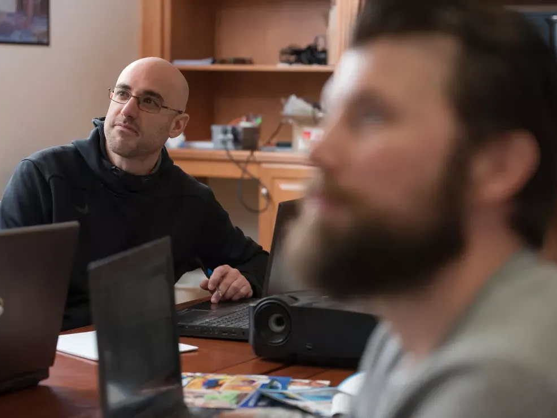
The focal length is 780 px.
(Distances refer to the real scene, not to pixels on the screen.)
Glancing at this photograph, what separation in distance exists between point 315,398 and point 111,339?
43cm

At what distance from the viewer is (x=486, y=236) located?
71cm

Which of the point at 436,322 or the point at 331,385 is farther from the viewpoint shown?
the point at 331,385

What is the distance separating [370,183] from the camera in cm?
69

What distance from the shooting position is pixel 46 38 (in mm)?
3320

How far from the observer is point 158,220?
2.26 metres

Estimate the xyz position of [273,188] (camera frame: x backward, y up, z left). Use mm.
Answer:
(-3453, 90, 24)

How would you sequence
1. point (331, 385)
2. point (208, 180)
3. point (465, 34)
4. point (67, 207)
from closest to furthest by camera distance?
point (465, 34)
point (331, 385)
point (67, 207)
point (208, 180)

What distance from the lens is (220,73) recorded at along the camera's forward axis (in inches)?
160

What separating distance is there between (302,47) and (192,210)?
1789 millimetres

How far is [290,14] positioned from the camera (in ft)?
12.8

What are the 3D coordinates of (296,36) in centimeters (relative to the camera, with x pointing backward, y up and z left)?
(-390, 86, -9)

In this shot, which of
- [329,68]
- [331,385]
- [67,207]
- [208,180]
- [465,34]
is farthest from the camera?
[208,180]

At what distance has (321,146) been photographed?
70 cm

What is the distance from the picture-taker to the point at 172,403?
113cm

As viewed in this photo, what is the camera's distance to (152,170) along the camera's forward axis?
7.69 ft

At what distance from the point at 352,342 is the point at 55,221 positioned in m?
0.99

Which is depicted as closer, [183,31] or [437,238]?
[437,238]

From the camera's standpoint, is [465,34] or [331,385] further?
[331,385]

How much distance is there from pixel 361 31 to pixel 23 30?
9.17 ft

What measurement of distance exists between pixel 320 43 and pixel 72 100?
1213 mm

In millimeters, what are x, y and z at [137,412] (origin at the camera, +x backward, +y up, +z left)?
(-1006, -263, 182)

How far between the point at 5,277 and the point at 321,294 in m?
0.63
